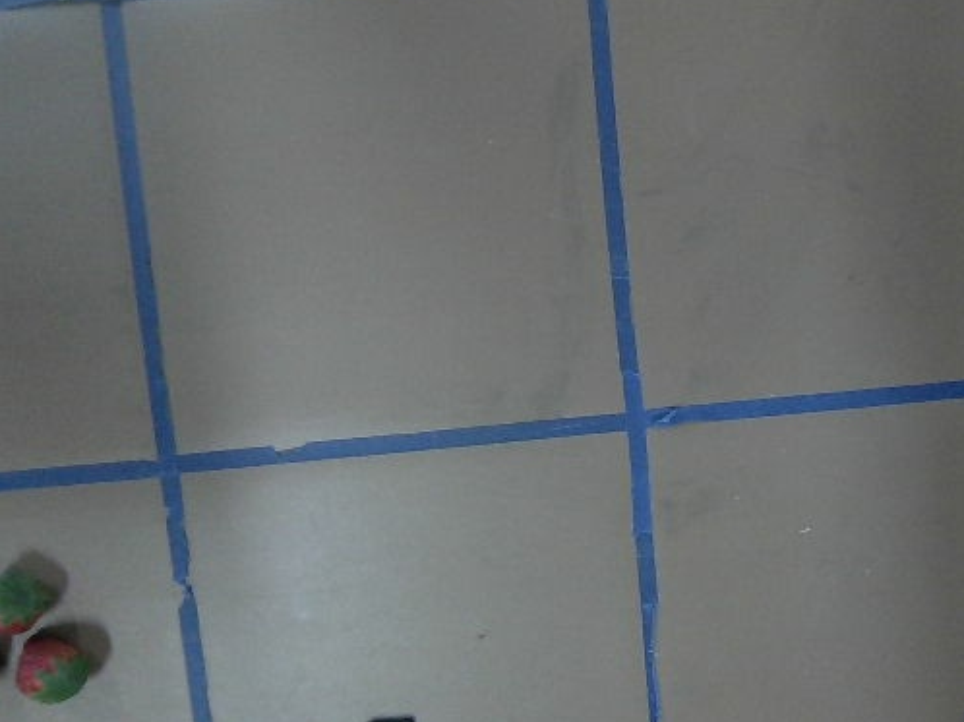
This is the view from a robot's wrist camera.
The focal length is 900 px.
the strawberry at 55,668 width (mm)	32
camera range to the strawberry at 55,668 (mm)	444
